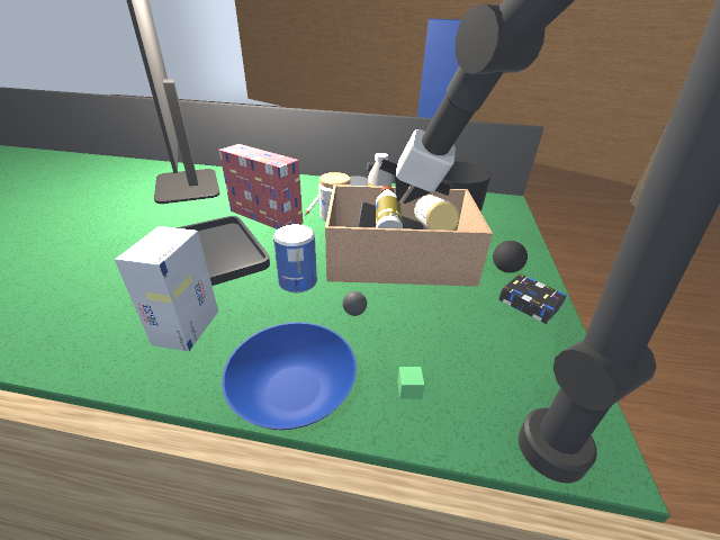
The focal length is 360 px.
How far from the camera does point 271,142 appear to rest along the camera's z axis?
1.194 meters

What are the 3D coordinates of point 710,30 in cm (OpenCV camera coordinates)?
(21.3, -14.6, 22.2)

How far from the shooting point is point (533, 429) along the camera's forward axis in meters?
0.434

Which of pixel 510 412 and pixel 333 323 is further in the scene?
pixel 333 323

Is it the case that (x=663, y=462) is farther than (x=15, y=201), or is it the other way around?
(x=663, y=462)

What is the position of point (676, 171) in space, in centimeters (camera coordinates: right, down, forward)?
(21.8, -6.8, 25.0)

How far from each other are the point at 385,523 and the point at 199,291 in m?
0.442

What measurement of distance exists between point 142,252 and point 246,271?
0.798ft

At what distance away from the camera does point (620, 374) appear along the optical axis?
12.79 inches

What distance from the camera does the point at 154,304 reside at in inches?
20.18

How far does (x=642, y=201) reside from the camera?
0.907 ft

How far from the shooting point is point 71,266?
0.736 meters

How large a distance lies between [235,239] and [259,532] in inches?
25.20

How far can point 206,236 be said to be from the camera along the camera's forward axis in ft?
2.756

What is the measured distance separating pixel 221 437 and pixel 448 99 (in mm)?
419

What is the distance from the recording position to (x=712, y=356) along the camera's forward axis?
145.4 centimetres

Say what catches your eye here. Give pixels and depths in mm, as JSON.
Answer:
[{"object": "box", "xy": [532, 298], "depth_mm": 648}, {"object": "monitor", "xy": [169, 181], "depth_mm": 1081}, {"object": "ball", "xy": [354, 303], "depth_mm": 612}, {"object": "can", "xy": [295, 258], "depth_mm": 637}]

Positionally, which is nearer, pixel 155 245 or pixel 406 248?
pixel 155 245
